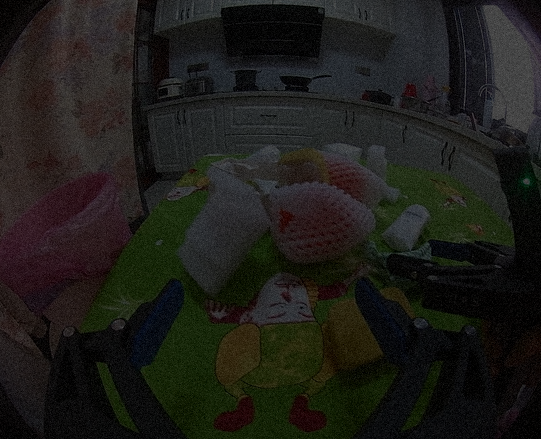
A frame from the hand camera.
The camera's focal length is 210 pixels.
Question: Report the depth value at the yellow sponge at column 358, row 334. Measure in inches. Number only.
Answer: 4.5

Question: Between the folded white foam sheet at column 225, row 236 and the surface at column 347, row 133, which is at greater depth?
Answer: surface at column 347, row 133

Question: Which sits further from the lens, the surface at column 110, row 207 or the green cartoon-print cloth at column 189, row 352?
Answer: surface at column 110, row 207

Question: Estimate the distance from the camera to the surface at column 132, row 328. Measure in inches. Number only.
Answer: 2.6

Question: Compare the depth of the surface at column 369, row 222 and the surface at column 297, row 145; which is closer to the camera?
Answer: surface at column 369, row 222

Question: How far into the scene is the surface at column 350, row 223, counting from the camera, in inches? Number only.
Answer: 6.9

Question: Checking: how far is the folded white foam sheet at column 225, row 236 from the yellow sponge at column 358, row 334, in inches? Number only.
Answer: 5.0

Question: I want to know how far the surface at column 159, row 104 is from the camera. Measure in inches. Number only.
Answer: 57.3

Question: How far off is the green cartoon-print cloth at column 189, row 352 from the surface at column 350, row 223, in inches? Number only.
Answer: 6.8

